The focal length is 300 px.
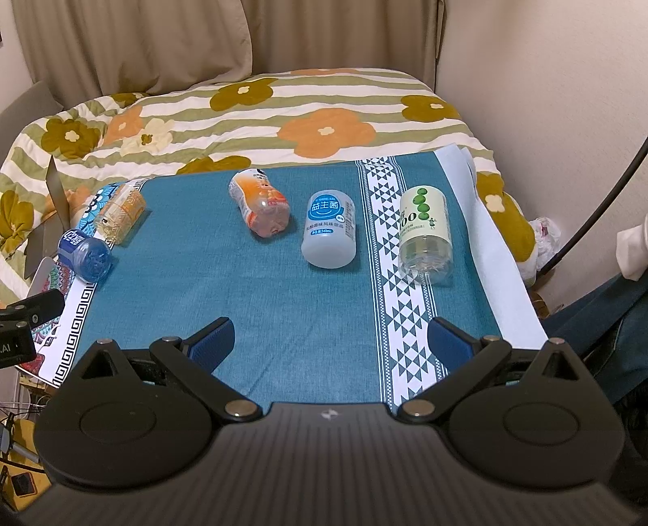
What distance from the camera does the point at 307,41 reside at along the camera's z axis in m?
1.224

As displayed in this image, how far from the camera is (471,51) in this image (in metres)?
0.920

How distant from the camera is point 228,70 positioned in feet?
3.997

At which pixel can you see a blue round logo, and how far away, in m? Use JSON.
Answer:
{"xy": [325, 206], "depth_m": 0.338}

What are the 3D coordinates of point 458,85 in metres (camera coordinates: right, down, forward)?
(0.573, -0.720, 1.104)

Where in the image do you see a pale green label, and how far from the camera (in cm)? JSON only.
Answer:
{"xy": [425, 230], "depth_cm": 31.3}

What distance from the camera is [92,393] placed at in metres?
0.049

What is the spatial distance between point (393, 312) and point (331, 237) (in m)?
0.107

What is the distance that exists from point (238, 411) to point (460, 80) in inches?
55.16

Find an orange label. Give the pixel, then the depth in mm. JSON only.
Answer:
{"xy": [120, 211], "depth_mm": 374}

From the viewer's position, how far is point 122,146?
3.072ft

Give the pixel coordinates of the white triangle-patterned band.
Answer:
[399,283]

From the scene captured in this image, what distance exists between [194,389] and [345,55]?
1.594 m

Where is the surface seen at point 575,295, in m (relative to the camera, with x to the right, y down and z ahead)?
(0.677, 0.129, 0.614)

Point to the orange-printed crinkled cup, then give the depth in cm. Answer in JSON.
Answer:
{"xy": [261, 206], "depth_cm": 35.1}

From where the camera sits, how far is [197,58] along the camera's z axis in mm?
1156

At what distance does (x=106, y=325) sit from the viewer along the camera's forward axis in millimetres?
311

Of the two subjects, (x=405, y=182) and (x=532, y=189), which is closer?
(x=405, y=182)

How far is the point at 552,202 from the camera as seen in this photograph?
0.684 meters

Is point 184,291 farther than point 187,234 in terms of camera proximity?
No

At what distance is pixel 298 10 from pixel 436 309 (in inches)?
56.24

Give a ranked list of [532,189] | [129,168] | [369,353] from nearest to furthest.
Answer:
[369,353], [532,189], [129,168]

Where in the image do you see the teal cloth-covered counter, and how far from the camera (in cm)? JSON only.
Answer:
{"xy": [284, 324], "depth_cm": 31.7}
